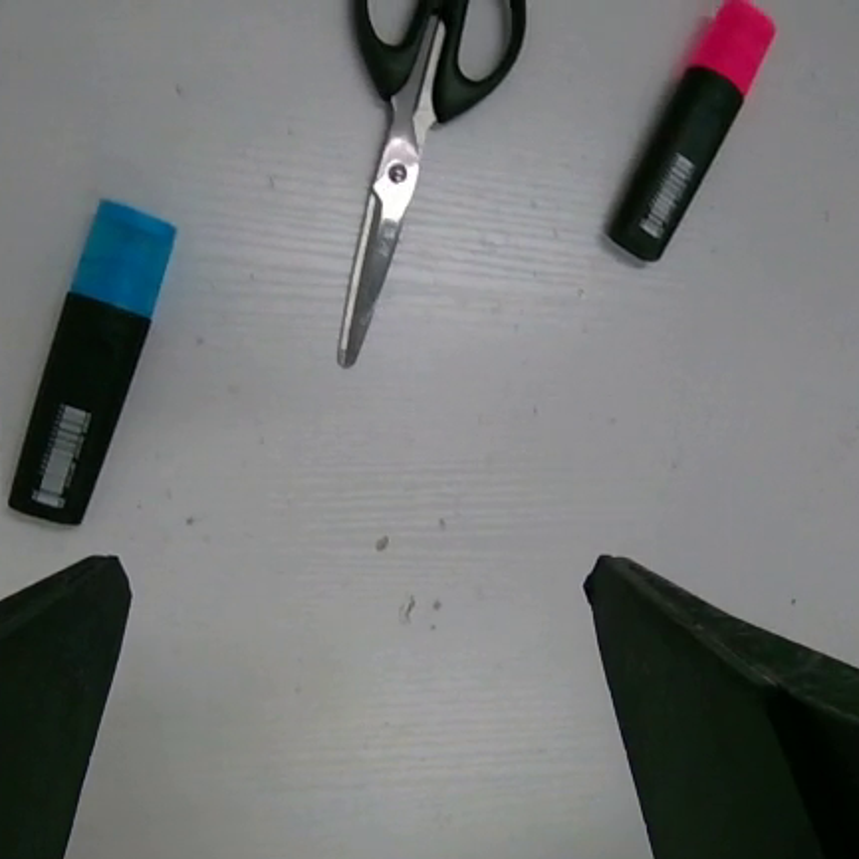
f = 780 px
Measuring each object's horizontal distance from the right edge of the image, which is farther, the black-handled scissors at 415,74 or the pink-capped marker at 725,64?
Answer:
the black-handled scissors
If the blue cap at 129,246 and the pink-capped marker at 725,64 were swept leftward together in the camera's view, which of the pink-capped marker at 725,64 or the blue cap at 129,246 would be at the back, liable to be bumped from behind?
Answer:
the pink-capped marker
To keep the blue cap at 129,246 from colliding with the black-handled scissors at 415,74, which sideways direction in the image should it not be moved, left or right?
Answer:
right
